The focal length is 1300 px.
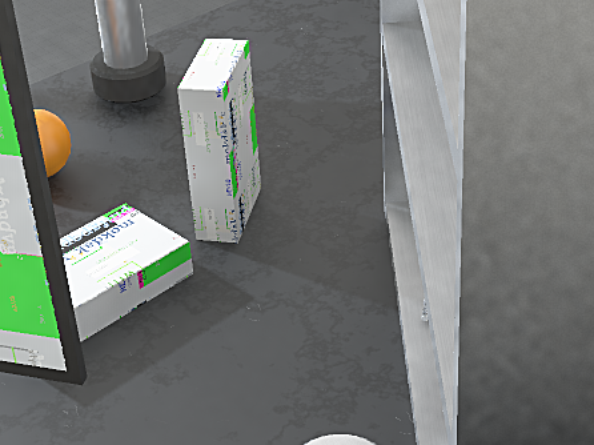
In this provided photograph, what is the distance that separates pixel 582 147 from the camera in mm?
561

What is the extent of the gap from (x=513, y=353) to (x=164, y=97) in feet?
2.759

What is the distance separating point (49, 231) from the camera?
29.87 inches

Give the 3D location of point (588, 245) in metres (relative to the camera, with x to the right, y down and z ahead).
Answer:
(0.132, 0.011, 0.591)

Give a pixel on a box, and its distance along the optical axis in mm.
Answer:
[220,139], 1118 mm

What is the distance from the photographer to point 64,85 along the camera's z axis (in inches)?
56.73

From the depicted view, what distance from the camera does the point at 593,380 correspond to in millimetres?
639

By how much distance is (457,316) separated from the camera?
2.040 ft

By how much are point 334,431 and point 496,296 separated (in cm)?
39.7

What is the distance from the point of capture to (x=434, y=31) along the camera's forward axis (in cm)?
67.7

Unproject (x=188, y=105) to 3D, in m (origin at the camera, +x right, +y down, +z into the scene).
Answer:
(-0.092, -0.099, 1.106)

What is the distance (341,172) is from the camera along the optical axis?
1.268 m

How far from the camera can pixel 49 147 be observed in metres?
1.251
